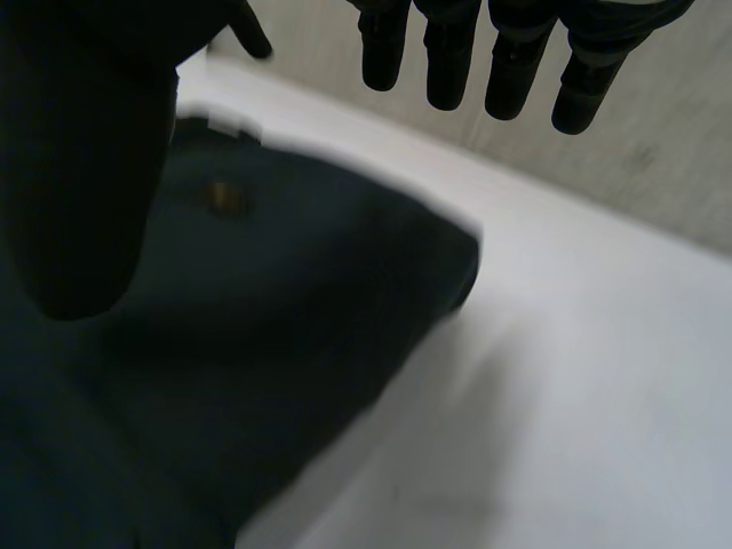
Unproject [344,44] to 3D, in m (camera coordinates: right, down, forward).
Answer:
(-0.027, -0.360, 0.713)

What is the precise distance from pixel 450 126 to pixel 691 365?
18.23 inches

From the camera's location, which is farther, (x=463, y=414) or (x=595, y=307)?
(x=595, y=307)

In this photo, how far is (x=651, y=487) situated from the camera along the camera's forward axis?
0.644 ft

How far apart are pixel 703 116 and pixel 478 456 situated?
0.500 m

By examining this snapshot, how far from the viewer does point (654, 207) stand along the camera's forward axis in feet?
1.762

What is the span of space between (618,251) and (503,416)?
0.306 m

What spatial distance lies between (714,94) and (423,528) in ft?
1.800

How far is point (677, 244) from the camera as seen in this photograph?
0.516 metres

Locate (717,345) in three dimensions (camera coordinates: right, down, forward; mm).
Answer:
(254, 54, 318)

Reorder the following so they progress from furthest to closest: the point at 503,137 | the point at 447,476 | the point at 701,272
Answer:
the point at 503,137, the point at 701,272, the point at 447,476

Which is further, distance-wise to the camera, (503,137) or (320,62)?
(320,62)

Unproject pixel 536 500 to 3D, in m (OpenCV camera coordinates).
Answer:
(0.070, 0.092, 0.179)

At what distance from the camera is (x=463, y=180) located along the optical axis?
52.9cm

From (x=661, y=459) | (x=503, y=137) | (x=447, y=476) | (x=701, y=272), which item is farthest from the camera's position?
(x=503, y=137)

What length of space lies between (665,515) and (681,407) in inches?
3.36

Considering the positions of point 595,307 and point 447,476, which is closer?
point 447,476

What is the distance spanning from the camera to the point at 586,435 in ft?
0.704

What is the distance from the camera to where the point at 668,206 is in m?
0.529

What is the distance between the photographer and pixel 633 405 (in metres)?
0.241

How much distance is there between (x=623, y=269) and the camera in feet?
1.327

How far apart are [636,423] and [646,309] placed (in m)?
0.146

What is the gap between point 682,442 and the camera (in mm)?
225
